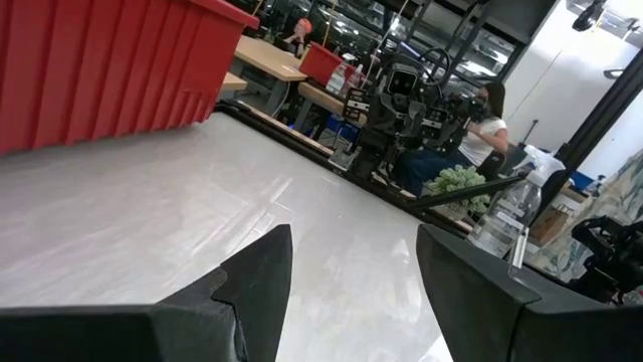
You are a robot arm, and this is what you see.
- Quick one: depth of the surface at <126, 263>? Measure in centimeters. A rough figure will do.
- 28 cm
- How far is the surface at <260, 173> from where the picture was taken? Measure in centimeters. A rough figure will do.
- 60 cm
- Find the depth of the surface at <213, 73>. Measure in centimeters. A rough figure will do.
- 52 cm
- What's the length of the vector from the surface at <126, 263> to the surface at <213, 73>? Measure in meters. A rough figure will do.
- 0.34 m
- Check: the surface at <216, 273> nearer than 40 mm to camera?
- no
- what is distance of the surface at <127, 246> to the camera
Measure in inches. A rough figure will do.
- 12 in
